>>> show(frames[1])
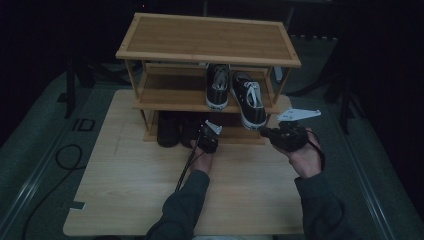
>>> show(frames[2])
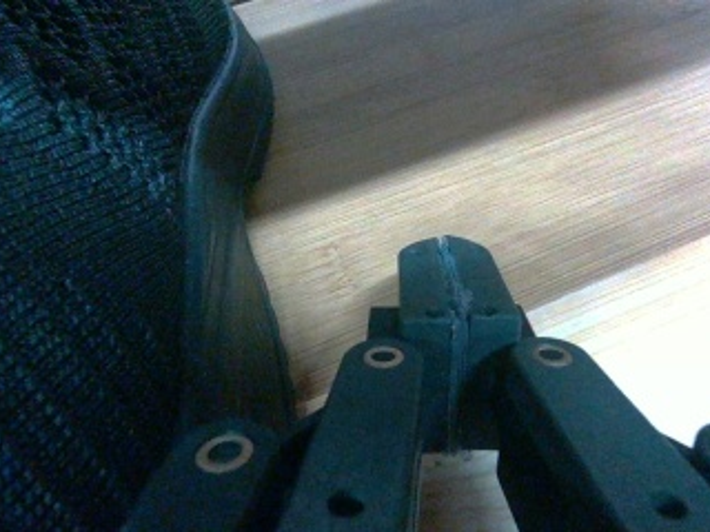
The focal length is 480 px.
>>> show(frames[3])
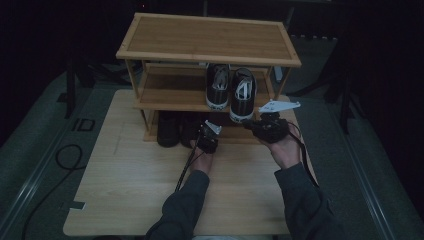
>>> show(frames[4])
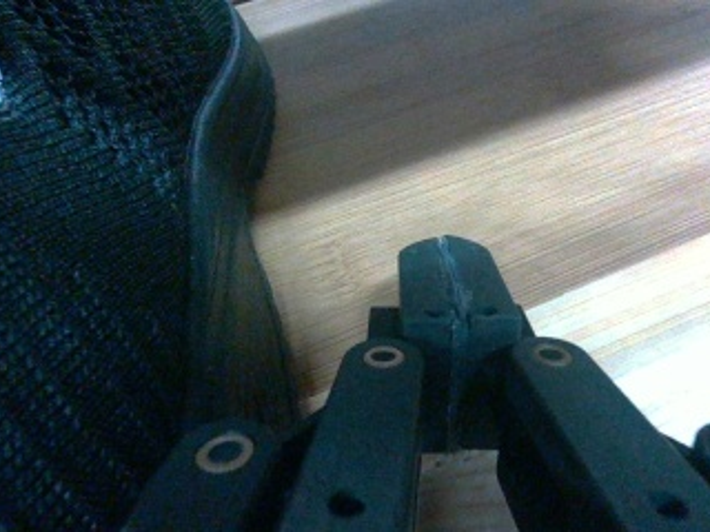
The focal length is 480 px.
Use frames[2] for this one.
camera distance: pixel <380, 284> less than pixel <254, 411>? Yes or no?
no
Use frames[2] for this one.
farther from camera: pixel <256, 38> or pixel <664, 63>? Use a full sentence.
Ranking pixel <256, 38> and pixel <664, 63> by depth, the farther comes out as pixel <256, 38>.
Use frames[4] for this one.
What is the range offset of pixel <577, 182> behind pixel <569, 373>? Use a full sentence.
The additional distance from the camera to pixel <577, 182>, beyond pixel <569, 373>, is 6.5 cm.
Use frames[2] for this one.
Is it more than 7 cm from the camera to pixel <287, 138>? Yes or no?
yes
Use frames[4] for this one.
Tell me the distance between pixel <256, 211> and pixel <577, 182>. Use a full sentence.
The Euclidean distance from pixel <256, 211> to pixel <577, 182> measures 9.2 cm.
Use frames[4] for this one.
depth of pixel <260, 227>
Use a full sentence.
Pixel <260, 227> appears at a camera distance of 13.9 cm.
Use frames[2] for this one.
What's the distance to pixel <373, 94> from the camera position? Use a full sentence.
The estimated depth of pixel <373, 94> from the camera is 16.5 cm.
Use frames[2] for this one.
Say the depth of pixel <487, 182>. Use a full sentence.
Looking through the camera, pixel <487, 182> is about 13.5 cm away.
